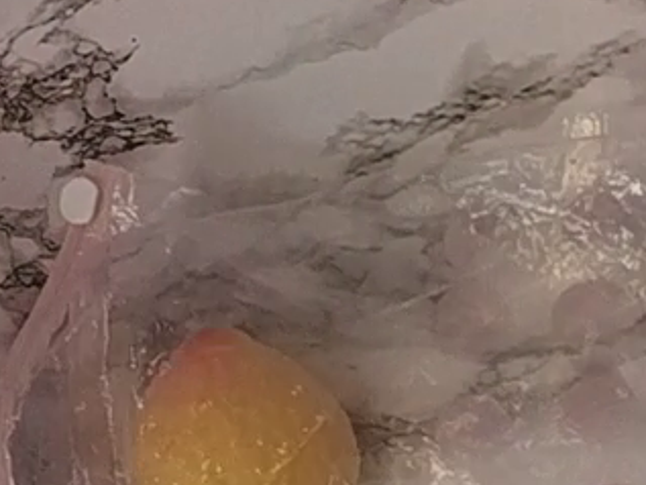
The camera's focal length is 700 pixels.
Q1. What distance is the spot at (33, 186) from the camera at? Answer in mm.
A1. The distance between the lens and the spot at (33, 186) is 332 mm.

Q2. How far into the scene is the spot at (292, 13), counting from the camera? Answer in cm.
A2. From the viewpoint of this photo, the spot at (292, 13) is 29 cm away.

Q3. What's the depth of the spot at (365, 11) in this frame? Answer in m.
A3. The spot at (365, 11) sits 0.28 m from the camera.

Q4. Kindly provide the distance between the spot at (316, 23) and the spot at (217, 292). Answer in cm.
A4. The spot at (316, 23) and the spot at (217, 292) are 12 cm apart.

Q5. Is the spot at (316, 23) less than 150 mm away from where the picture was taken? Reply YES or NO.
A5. NO

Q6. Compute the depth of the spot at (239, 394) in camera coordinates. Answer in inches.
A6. Along the camera's viewing axis, the spot at (239, 394) is 7 in out.

